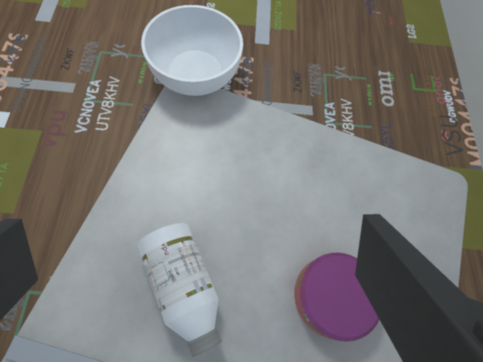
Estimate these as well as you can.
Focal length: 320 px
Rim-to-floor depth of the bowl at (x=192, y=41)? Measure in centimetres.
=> 5 centimetres
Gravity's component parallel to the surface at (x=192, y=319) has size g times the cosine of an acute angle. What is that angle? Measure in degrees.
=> 58°
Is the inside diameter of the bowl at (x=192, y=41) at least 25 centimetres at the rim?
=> No
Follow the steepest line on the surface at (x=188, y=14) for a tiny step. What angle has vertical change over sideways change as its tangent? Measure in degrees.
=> 86°
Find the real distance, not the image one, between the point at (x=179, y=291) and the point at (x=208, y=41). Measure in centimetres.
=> 34 centimetres
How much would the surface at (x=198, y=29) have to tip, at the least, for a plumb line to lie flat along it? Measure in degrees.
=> 24°
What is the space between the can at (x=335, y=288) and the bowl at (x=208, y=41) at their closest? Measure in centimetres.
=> 23 centimetres
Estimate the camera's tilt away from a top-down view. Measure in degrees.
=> 23°
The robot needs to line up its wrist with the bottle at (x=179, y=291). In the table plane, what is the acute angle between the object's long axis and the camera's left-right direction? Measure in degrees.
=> 65°
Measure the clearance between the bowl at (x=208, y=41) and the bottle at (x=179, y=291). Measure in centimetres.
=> 16 centimetres
